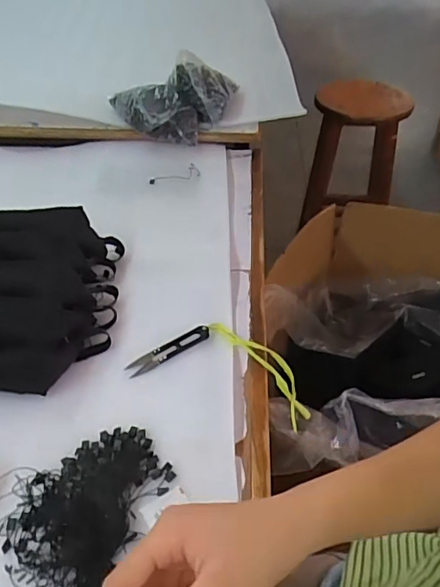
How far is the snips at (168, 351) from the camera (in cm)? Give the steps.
Endpoints: (127, 370), (207, 326)
Real size ≈ 10.4 cm
Size in pixels = √((207 - 127)² + (370 - 326)²) = 91 px
Focal length ≈ 520 px
Depth = focal length · real size / size in pixels = 520 · 10.4 / 91 = 59.4 cm
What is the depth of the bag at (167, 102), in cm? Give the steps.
Endpoints: (140, 132), (212, 67)
Real size ≈ 17.0 cm
Size in pixels = √((212 - 140)² + (132 - 67)²) = 97 px
Depth = focal length · real size / size in pixels = 520 · 17.0 / 97 = 91.1 cm
